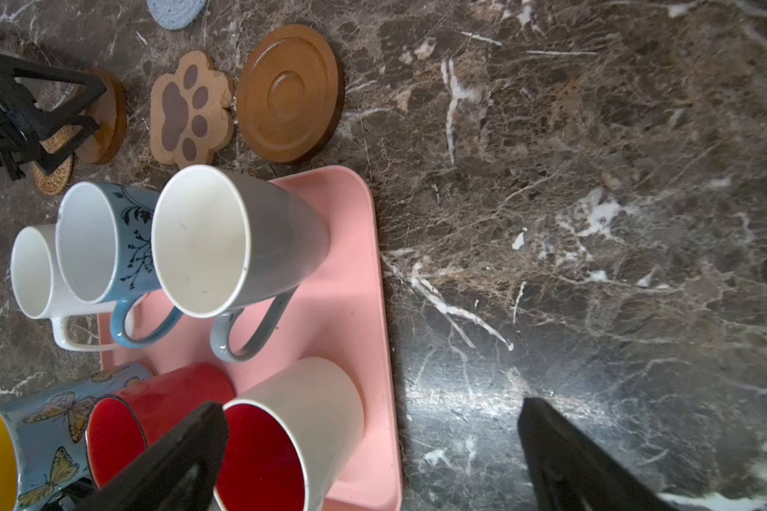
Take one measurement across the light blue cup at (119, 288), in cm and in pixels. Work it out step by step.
Actual size ≈ 11.7 cm
Endpoints: (100, 183), (130, 347)
Size in pixels = sqrt((130 - 100)^2 + (347 - 183)^2) = 167 px
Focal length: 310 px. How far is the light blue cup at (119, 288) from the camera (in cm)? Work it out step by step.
Depth = focal length * actual size / size in pixels = 310 * 11.7 / 167 = 21.7 cm
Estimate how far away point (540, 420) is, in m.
0.084
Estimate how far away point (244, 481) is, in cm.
21.7
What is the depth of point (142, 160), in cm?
36.2
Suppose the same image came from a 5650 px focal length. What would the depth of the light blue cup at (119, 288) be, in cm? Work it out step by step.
Depth = focal length * actual size / size in pixels = 5650 * 11.7 / 167 = 395.8 cm
